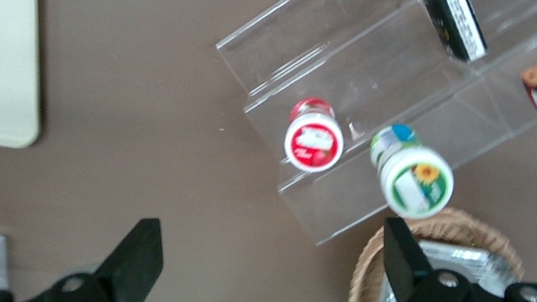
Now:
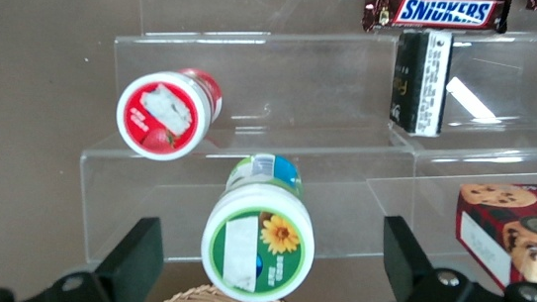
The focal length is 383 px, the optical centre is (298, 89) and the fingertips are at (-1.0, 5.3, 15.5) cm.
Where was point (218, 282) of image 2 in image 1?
[407, 214]
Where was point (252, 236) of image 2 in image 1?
[411, 182]
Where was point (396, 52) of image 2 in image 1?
[426, 8]
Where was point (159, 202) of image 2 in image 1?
[338, 191]
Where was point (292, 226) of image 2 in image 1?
[429, 165]
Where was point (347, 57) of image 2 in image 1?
[394, 30]
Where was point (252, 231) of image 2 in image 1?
[410, 180]
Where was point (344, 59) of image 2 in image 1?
[393, 33]
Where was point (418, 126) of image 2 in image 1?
[470, 54]
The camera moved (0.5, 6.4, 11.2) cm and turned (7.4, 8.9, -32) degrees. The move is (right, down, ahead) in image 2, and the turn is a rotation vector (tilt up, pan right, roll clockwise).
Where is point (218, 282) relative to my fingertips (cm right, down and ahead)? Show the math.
In image 1: (407, 214)
Lens distortion: small, but the shift is too small to rely on once the turn is undone
Estimated depth ≈ 18.0 cm
Right of the camera = (x − centre x) × depth / focal length = (218 − 298) × 18.0 / 383 = -3.8 cm
Down from the camera = (y − centre y) × depth / focal length = (282 − 89) × 18.0 / 383 = 9.1 cm
From the fingertips = (right, down, depth) − fingertips = (-3.8, 9.1, 18.0) − (-1.0, 5.3, 15.5) = (-2.8, 3.8, 2.5) cm
Between the fingers? no
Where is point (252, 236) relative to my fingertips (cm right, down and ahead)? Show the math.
In image 1: (411, 182)
Lens distortion: small
Without the rotation = (411, 182) rotated by (-7.4, -8.9, 32) degrees = (274, 263)
Parallax in y = 263 − 236 = 27 px
Pixels from centre = 263 − 89 = 174 px
Depth = (focal length × move down − pixels from centre × move ahead) / parallax = (383 × 6.4 − 174 × 11.2) / 27 = (2451.2 − 1948.8) / 27 = 502.4 / 27 = 18.6 cm
Right of the camera = (x − centre x) × depth / focal length = (252 − 298) × 18.6 / 383 = -2.2 cm
Down from the camera = (y − centre y) × depth / focal length = (236 − 89) × 18.6 / 383 = 7.1 cm
From the fingertips = (right, down, depth) − fingertips = (-2.2, 7.1, 18.6) − (-1.0, 5.3, 15.5) = (-1.2, 1.8, 3.1) cm
Between the fingers? no
